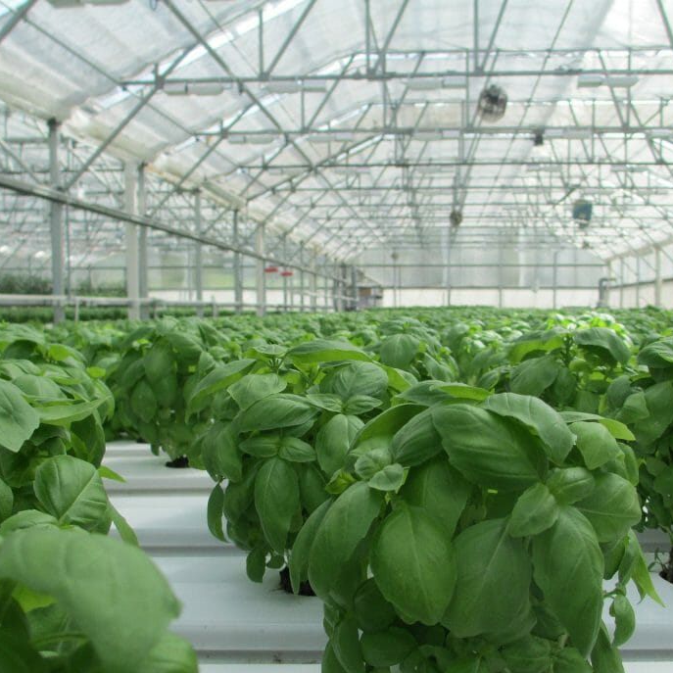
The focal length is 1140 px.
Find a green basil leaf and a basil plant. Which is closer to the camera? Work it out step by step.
Green basil leaf: at (93, 587), depth ~ 36.8 cm
Basil plant: at (284, 439), depth ~ 69.7 cm
Depths: 36.8 < 69.7
Closer: green basil leaf
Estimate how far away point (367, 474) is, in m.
0.55
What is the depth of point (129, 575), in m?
0.38
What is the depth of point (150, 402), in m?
1.10
